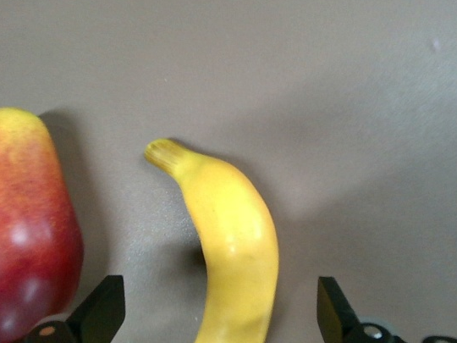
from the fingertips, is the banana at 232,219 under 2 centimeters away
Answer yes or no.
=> No
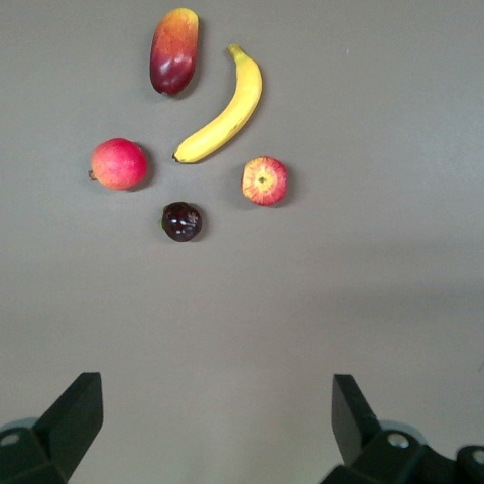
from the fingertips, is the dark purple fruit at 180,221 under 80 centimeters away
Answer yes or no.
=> Yes
